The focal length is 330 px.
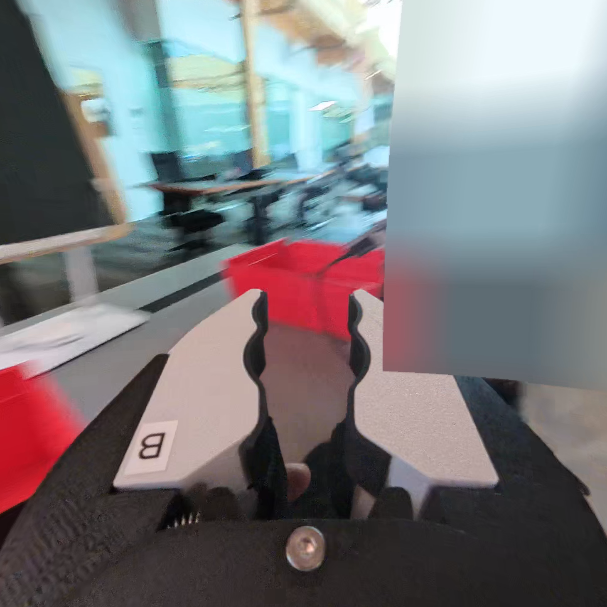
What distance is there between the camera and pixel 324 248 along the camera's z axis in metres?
0.714

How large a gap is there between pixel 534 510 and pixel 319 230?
15.199 ft

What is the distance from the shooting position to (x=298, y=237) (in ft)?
13.824

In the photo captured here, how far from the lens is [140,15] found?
4.851 meters

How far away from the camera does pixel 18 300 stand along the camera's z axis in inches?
71.22

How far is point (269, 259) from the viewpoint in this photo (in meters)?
0.718

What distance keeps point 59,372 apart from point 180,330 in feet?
0.574

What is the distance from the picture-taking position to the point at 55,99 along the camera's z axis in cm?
52.1

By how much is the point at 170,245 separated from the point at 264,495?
4.102 meters

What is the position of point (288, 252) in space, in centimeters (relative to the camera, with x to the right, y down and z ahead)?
(-3.3, -11.2, 75.7)

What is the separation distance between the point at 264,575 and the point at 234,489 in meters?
0.026

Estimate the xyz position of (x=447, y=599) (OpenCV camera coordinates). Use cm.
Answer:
(1.9, 3.9, 4.2)

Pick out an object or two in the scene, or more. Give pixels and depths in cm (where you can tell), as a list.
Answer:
- grey table [178, 329]
- red bin [290, 286]: 54.2 cm

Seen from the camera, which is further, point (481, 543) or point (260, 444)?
point (260, 444)

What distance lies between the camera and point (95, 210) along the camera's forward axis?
0.551m

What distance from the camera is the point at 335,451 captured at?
30.7 centimetres
